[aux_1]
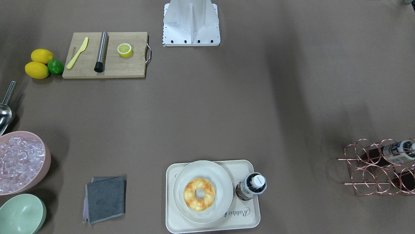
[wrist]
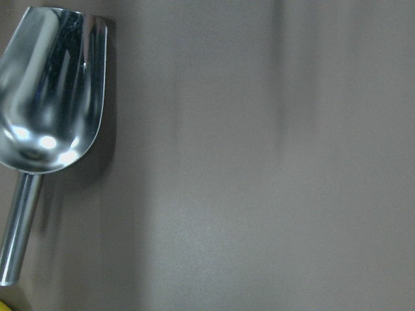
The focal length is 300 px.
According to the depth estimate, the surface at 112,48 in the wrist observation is 250 mm from the camera.
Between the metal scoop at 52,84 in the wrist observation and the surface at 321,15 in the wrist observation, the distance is 222 mm.
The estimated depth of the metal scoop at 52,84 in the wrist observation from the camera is 225 mm.
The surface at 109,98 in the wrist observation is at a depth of 255 mm.
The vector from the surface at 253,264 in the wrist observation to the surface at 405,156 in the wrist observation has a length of 166 mm.
